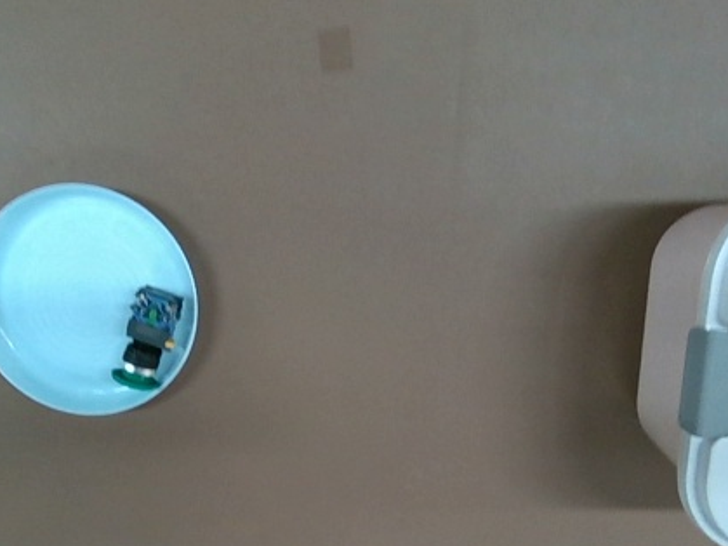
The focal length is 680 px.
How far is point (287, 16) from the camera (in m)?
0.491
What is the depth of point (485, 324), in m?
0.539
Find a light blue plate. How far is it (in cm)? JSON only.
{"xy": [63, 259], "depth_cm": 54.1}
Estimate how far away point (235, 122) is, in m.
0.511
